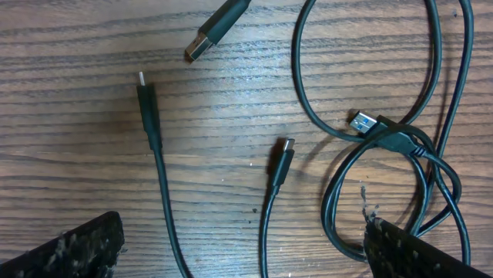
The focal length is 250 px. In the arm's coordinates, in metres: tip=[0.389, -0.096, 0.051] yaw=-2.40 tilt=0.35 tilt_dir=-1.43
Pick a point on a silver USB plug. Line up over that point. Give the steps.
Silver USB plug: pixel (206, 42)
Going straight down, the gripper lands at: (226, 179)
Error right in the picture ≈ -0.011 m
Error up in the picture ≈ 0.077 m
Picture right, in the arm's axes = (cos(yaw), sin(yaw)) = (cos(-2.40), sin(-2.40)) = (-0.737, -0.675)
Picture up, in the arm's axes = (-sin(yaw), cos(yaw)) = (0.675, -0.737)
Move = error right × picture right + error up × picture up = -0.011 × (-0.737, -0.675) + 0.077 × (0.675, -0.737) = (0.060, -0.049) m
Goal = tip + move = (0.389, -0.096) + (0.060, -0.049) = (0.449, -0.145) m
Length of the move = √(0.060² + (-0.049)²) = 0.077 m
Already lined up (within 0.02 m)? 0.077 ≥ 0.02, so no
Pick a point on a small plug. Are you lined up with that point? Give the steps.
Small plug: pixel (146, 97)
Going straight down, the gripper lands at: (226, 179)
Error right in the picture ≈ -0.042 m
Error up in the picture ≈ 0.048 m
Picture right, in the arm's axes = (cos(yaw), sin(yaw)) = (cos(-2.40), sin(-2.40)) = (-0.737, -0.675)
Picture up, in the arm's axes = (-sin(yaw), cos(yaw)) = (0.675, -0.737)
Move = error right × picture right + error up × picture up = -0.042 × (-0.737, -0.675) + 0.048 × (0.675, -0.737) = (0.063, -0.007) m
Goal = tip + move = (0.389, -0.096) + (0.063, -0.007) = (0.452, -0.103) m
Length of the move = √(0.063² + (-0.007)²) = 0.063 m
Lined up (within 0.02 m)? 0.063 ≥ 0.02, so no
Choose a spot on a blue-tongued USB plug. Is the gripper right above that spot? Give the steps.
Blue-tongued USB plug: pixel (366, 122)
Going straight down, the gripper lands at: (226, 179)
Error right in the picture ≈ 0.086 m
Error up in the picture ≈ 0.035 m
Picture right, in the arm's axes = (cos(yaw), sin(yaw)) = (cos(-2.40), sin(-2.40)) = (-0.737, -0.675)
Picture up, in the arm's axes = (-sin(yaw), cos(yaw)) = (0.675, -0.737)
Move = error right × picture right + error up × picture up = 0.086 × (-0.737, -0.675) + 0.035 × (0.675, -0.737) = (-0.040, -0.084) m
Goal = tip + move = (0.389, -0.096) + (-0.040, -0.084) = (0.349, -0.180) m
Length of the move = √((-0.040)² + (-0.084)²) = 0.093 m
Lined up (within 0.02 m)? 0.093 ≥ 0.02, so no
